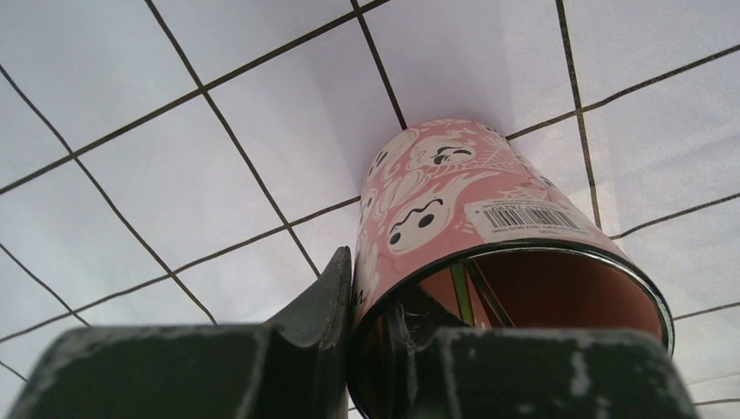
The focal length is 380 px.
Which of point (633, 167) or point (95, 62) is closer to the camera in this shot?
point (95, 62)

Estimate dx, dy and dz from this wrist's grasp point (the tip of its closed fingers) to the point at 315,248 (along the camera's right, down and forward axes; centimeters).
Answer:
(-3.2, 0.4, 7.3)

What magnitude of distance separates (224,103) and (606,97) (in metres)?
0.185

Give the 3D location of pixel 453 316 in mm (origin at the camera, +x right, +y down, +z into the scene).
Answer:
(17, 23, 80)

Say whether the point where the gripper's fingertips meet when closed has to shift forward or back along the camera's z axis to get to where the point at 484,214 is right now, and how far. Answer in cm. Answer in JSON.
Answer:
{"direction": "back", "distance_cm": 5.6}

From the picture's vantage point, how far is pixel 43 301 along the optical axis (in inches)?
9.56

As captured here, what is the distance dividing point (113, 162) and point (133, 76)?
1.96 inches

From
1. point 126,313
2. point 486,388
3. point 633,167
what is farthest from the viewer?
point 126,313

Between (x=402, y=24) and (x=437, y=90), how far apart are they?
0.033m

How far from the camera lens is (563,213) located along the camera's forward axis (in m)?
0.097

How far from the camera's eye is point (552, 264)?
128mm

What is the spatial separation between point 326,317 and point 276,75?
0.440 feet

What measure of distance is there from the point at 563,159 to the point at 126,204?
239mm

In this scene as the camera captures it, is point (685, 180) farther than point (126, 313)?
No

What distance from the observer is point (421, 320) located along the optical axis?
0.254 ft

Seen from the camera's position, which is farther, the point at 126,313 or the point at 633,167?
the point at 126,313

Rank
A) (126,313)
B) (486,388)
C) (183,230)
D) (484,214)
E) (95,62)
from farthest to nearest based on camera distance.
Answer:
(126,313)
(183,230)
(95,62)
(484,214)
(486,388)

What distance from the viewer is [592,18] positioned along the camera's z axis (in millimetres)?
164

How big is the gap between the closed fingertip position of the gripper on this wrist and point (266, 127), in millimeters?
88

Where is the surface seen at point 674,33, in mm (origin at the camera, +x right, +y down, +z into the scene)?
(135, -79, 166)

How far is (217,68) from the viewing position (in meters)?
0.175

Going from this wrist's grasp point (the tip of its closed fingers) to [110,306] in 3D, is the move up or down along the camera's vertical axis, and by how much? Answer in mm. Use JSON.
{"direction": "down", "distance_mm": 46}

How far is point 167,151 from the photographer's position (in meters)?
0.194

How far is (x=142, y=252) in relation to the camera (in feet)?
0.736

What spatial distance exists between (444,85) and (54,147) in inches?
7.95

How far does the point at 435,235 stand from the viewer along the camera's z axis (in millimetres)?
92

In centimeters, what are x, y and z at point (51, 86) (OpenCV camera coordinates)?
(-15.4, -6.0, 17.9)
